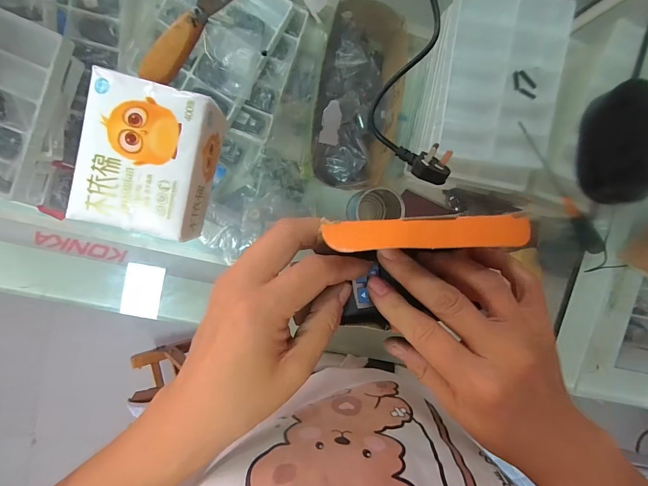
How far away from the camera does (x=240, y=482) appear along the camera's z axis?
0.159m

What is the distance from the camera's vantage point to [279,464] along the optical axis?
16.7cm

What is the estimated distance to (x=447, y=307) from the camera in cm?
16.6

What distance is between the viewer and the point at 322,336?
0.164 metres

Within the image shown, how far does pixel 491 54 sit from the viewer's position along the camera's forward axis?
0.471 m

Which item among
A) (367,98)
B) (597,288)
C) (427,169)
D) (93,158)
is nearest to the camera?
(93,158)

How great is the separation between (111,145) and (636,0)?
2.279 feet

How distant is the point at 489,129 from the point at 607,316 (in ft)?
0.978

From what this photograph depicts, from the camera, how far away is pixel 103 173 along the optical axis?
0.234m

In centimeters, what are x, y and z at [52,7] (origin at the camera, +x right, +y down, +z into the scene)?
(-39.7, -34.5, 46.6)

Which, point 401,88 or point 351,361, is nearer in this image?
point 351,361

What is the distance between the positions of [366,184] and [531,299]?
0.419 metres

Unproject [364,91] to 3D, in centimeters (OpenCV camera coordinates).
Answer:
(7.4, -27.7, 57.7)

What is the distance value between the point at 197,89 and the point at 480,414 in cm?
58.2

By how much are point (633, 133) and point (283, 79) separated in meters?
0.486

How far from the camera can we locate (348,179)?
578mm

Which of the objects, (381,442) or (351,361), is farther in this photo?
(351,361)

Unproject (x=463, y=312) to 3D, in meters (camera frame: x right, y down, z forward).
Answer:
(0.073, 0.036, 0.165)

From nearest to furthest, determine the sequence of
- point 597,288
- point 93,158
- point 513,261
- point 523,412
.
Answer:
point 523,412 < point 513,261 < point 93,158 < point 597,288

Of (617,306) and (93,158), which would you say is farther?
(617,306)

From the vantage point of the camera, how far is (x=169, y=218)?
24.5 centimetres

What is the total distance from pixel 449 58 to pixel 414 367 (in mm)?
461

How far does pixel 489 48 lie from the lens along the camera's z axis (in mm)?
469
